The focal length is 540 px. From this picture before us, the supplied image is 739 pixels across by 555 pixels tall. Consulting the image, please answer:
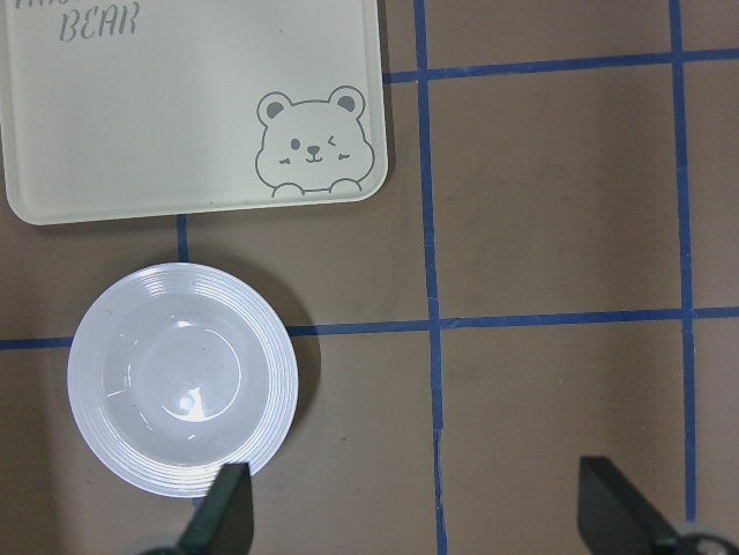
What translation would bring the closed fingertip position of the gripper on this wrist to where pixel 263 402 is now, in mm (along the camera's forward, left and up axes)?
(346, 114, -59)

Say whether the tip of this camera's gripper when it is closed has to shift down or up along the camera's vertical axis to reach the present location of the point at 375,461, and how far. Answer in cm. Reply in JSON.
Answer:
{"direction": "down", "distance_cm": 12.1}

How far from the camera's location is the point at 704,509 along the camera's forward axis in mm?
512

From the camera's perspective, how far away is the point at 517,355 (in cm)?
51.5

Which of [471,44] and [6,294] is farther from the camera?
[6,294]

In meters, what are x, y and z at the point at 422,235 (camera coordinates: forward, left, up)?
(0.514, -0.049, 0.042)

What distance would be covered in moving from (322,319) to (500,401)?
0.621ft

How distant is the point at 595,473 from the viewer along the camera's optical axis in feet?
0.445

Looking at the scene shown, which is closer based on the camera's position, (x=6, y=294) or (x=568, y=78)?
(x=568, y=78)

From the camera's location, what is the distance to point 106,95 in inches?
20.56

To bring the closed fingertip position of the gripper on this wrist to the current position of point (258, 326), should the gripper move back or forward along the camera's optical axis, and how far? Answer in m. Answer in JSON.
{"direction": "forward", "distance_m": 0.337}

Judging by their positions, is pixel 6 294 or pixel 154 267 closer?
pixel 154 267

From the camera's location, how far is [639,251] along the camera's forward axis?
0.504 m

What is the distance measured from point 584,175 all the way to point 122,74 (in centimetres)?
45.4

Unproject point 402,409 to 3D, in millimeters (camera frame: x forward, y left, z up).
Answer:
(523, -31, -127)

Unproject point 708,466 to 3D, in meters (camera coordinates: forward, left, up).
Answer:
(0.510, -0.323, -0.179)

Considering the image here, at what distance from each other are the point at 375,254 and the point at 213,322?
0.169 metres

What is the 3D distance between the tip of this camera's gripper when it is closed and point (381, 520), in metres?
0.410

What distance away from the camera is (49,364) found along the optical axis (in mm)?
537

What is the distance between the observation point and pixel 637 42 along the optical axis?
1.623ft

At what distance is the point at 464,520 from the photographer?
0.525 meters

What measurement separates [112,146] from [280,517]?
1.317ft

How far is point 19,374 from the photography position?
53.9 centimetres

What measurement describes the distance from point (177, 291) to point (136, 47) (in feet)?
0.790

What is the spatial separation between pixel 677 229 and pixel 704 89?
131 mm
